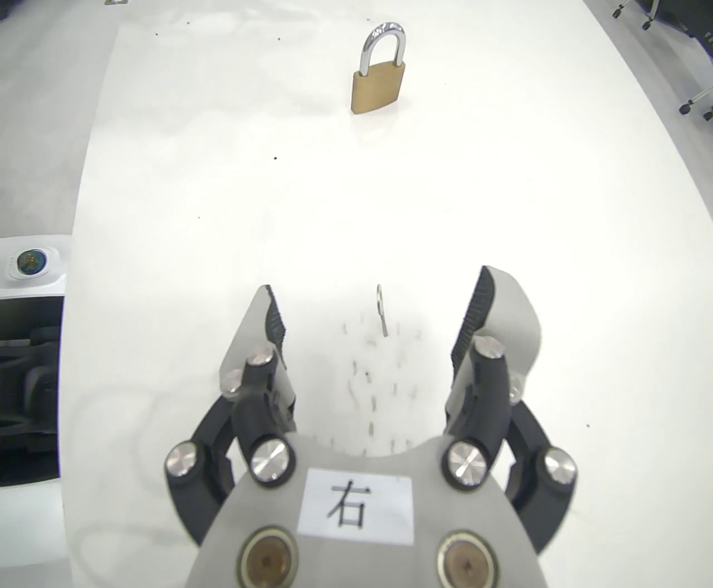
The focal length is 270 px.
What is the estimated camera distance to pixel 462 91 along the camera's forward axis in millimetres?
246

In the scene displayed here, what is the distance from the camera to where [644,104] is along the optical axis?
286mm

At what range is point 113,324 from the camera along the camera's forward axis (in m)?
0.154

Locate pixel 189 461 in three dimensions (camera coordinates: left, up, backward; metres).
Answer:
(0.045, -0.048, -0.067)

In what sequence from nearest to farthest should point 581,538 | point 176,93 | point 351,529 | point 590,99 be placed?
1. point 351,529
2. point 581,538
3. point 176,93
4. point 590,99

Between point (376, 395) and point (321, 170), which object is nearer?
point (376, 395)

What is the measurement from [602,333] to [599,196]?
0.413ft

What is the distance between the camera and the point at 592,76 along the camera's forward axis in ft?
0.937

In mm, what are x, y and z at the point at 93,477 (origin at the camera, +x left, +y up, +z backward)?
(148, -109, -129)

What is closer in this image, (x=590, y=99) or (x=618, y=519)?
(x=618, y=519)

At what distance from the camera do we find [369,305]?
17.4 cm

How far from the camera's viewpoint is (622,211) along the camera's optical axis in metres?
0.226

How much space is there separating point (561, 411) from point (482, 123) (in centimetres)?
23.9

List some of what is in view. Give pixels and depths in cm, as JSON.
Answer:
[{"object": "thin silver key", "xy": [381, 315], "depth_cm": 17.3}]

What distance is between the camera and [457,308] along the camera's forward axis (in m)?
0.180

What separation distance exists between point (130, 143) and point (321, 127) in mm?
151

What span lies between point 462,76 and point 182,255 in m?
0.297

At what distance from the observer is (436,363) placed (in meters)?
0.168
